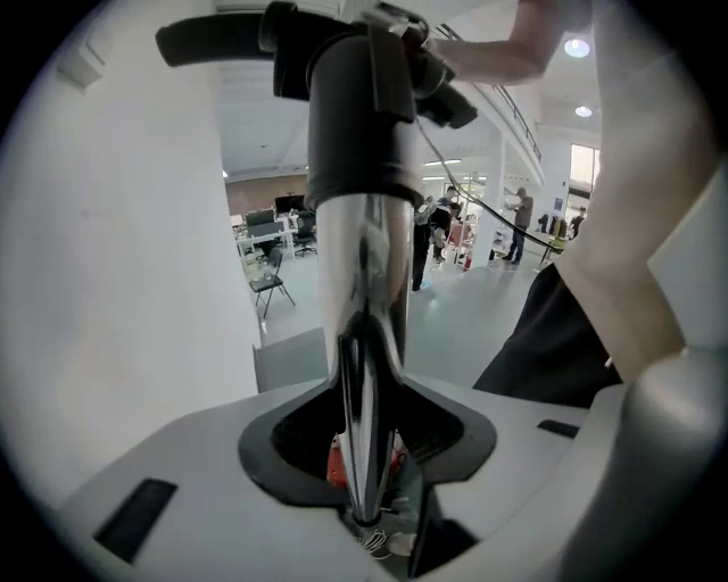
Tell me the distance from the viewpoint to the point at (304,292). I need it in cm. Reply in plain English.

Somewhere near 248 cm.

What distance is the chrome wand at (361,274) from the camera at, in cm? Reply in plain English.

7 cm from the camera.

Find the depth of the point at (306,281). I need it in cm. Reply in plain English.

280 cm from the camera.

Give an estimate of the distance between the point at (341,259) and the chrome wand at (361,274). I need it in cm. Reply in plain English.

About 1 cm.

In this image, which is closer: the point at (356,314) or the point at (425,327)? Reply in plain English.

The point at (356,314) is in front.

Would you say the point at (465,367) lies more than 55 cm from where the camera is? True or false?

true

